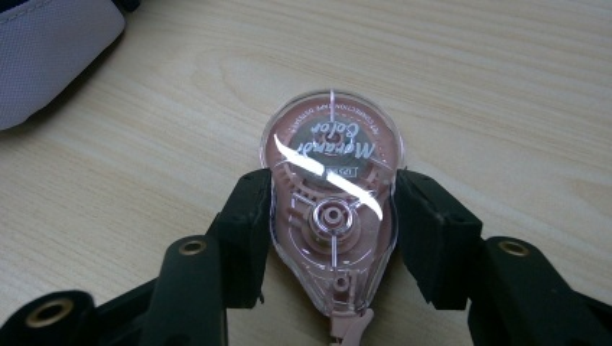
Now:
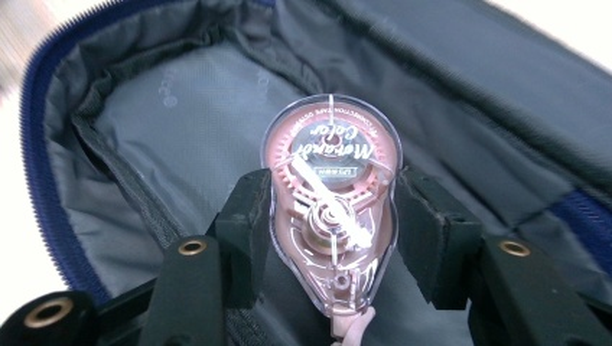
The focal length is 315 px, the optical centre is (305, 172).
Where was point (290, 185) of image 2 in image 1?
moved
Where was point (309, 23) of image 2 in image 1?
out of view
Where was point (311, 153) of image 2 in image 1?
moved
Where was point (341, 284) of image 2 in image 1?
moved
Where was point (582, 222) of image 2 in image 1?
out of view
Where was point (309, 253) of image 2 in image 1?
moved
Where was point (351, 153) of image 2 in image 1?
moved
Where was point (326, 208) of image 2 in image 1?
moved
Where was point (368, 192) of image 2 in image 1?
moved
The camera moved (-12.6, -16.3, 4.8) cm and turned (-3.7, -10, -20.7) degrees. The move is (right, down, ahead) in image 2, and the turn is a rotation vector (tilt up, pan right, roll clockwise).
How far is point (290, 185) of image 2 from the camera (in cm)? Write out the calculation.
Match in image 1: it moved, so can't triangulate
Estimated depth: about 9.6 cm
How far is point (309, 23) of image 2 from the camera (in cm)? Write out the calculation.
Match in image 1: out of view, so can't triangulate
Estimated depth: about 15.4 cm
